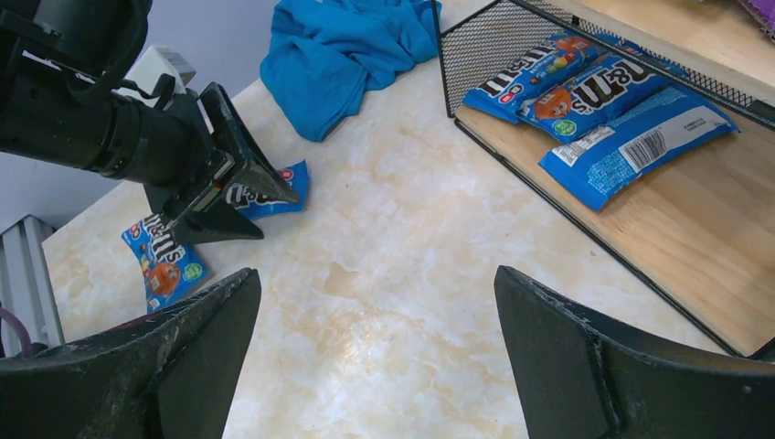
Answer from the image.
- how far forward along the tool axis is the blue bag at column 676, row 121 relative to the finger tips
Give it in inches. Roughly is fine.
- 6 inches
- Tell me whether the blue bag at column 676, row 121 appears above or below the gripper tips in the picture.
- above
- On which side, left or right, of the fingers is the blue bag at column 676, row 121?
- right
